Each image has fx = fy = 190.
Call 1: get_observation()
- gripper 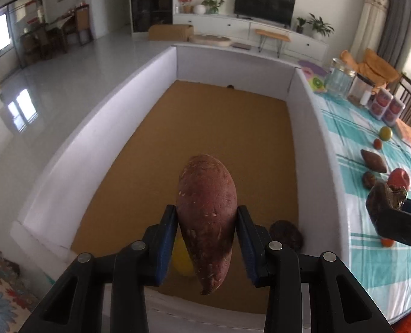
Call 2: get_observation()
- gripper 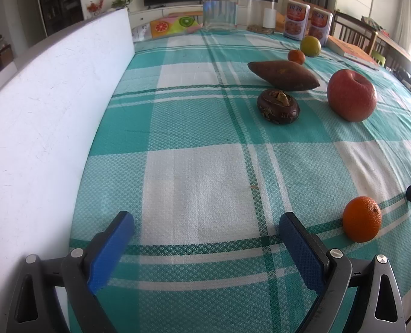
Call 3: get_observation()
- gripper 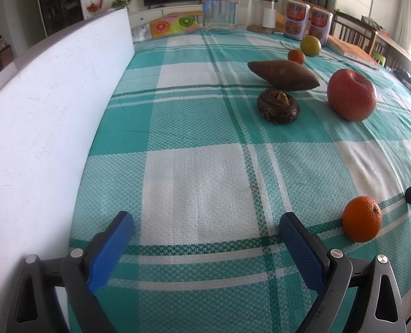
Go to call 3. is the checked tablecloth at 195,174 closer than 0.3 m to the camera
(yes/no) Yes
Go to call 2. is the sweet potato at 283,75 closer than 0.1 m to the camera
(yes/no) No
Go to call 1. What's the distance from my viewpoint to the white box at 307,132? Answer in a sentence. I'd estimate 0.257 m.
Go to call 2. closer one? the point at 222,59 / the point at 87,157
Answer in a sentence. The point at 87,157 is closer to the camera.
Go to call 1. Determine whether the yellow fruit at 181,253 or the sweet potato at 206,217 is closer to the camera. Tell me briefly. The sweet potato, it seems.
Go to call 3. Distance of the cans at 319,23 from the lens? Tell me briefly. 0.335 m or so.
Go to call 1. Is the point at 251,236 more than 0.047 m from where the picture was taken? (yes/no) Yes
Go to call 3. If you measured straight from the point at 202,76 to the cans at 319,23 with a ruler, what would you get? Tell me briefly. ~0.455 m
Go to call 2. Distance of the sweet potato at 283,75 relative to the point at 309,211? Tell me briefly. Close to 0.158 m.
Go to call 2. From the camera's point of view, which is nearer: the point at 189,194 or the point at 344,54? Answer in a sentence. The point at 189,194 sits closer.
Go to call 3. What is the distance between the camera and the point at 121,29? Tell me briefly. Maybe 0.207 m.
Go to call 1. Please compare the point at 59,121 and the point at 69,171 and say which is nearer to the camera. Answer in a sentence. That would be the point at 69,171.
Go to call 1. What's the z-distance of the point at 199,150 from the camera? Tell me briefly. About 0.296 m from the camera.
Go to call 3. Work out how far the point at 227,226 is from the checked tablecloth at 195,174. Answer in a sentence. It's about 0.045 m.
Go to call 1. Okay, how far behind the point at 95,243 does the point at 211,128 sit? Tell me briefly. 0.137 m farther.
